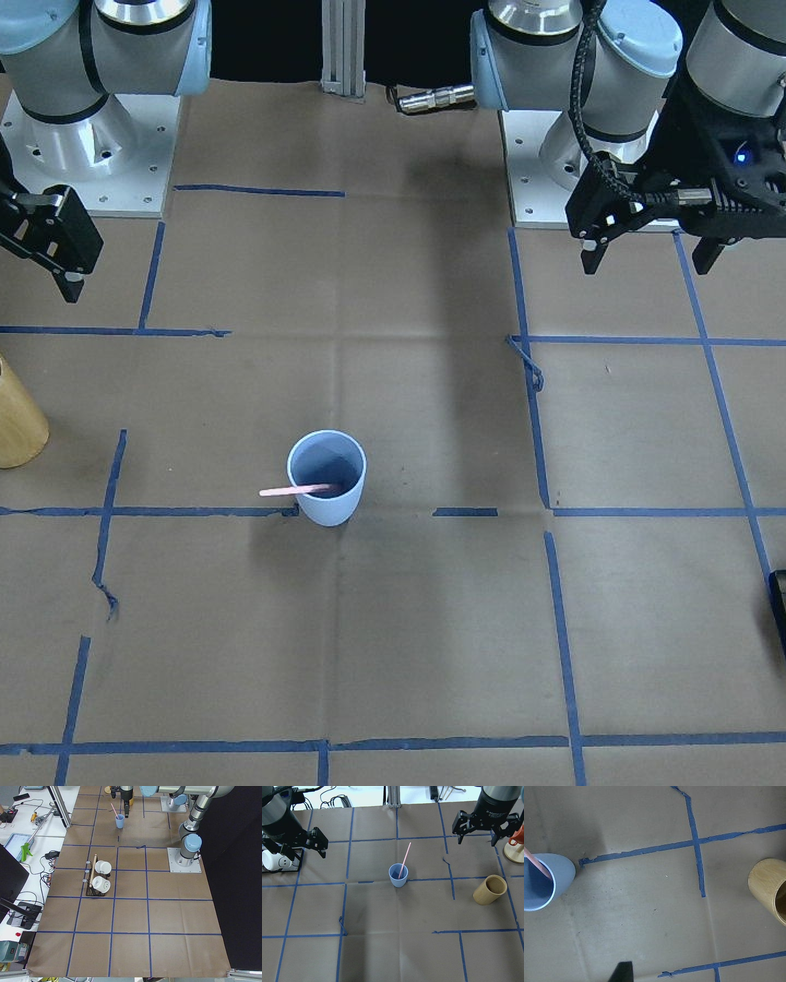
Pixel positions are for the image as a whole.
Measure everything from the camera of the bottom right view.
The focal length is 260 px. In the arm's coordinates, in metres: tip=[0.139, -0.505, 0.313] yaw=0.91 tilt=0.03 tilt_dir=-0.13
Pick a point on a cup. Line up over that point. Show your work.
Cup: at (535, 883)
Where the gripper would land: (697, 883)
Offset right in the picture ~ -0.260 m
Offset up in the picture ~ 0.013 m
Picture right, in the arm's axes = (cos(yaw), sin(yaw)) = (cos(0.91), sin(0.91)) = (0.614, 0.790)
Picture up, in the arm's axes = (-sin(yaw), cos(yaw)) = (-0.790, 0.614)
Move = offset right * picture right + offset up * picture up = -0.260 * (0.614, 0.790) + 0.013 * (-0.790, 0.614) = (-0.170, -0.197) m
Target = tip + move = (0.139, -0.505) + (-0.170, -0.197) = (-0.031, -0.702) m
Length of the move = sqrt((-0.170)**2 + (-0.197)**2) = 0.260 m
Already lined up (within 0.02 m)? 0.260 >= 0.02, so no
